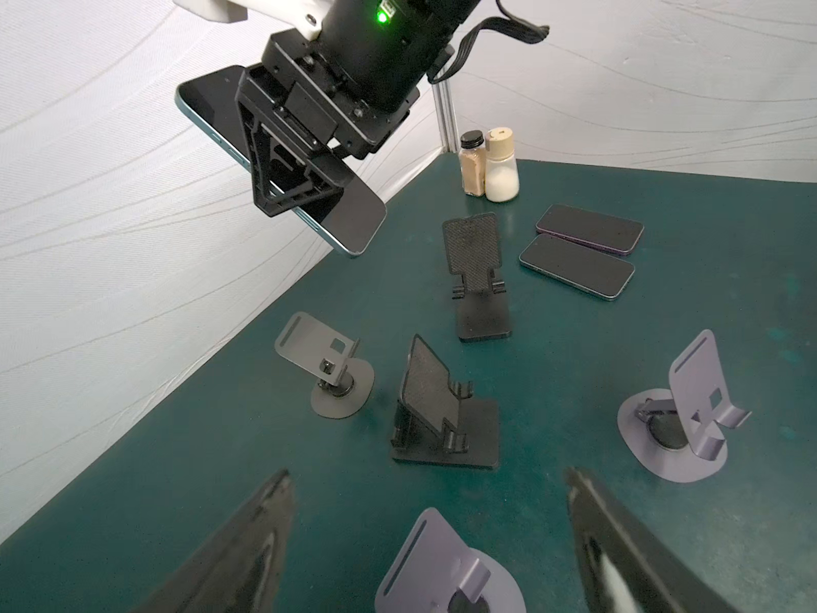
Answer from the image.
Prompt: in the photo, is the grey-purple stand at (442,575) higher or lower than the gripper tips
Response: lower

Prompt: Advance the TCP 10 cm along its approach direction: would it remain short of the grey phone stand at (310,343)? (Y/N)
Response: Y

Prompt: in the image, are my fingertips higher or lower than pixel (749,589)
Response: higher

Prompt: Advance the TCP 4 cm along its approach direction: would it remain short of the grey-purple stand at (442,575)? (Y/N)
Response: Y

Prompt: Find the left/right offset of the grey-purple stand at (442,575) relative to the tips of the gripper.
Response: 0.5 in right

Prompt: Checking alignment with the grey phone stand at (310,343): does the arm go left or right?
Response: left

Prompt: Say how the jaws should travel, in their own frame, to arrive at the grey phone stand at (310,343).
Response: 5.1 in left, 5.2 in down, 10.4 in forward

